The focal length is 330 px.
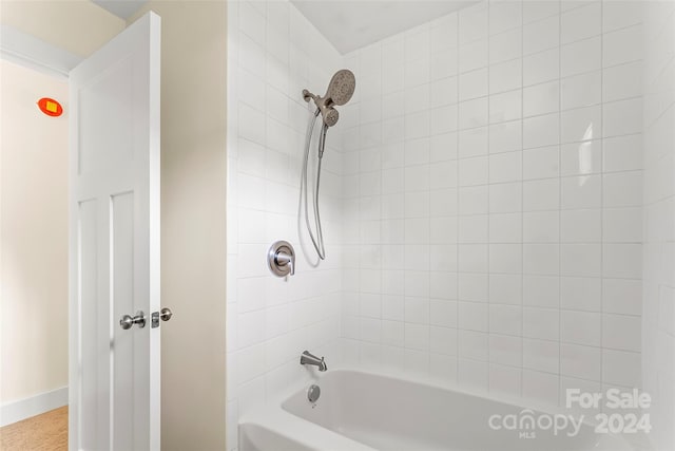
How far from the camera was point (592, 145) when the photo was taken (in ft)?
4.45

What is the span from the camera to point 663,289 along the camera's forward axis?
3.36 feet

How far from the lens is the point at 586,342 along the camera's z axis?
1.35 m

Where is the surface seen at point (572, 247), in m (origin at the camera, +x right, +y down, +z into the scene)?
(0.99, 0.09, 1.39)

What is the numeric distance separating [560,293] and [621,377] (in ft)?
1.21

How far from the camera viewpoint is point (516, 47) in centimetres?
152

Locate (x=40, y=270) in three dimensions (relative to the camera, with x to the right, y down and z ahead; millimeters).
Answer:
(-2156, 329, 2381)

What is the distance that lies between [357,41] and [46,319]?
113 inches

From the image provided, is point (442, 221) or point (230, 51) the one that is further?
point (442, 221)

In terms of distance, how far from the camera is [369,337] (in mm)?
1898

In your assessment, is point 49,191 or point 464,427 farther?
point 49,191

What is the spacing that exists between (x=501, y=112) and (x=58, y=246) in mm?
3104

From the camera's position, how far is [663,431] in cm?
102

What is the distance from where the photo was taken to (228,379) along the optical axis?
1.28m

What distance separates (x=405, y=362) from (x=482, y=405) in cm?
41

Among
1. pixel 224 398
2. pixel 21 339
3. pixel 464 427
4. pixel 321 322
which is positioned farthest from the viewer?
pixel 21 339

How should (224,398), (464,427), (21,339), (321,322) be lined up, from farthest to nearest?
1. (21,339)
2. (321,322)
3. (464,427)
4. (224,398)

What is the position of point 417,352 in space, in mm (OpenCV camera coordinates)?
(421, 669, 1732)

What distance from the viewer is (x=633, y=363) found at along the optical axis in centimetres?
128

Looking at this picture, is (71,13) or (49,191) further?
(49,191)

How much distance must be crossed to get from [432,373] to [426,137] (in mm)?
1222

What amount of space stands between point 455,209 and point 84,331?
1793 millimetres

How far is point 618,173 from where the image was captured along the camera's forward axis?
4.28 feet
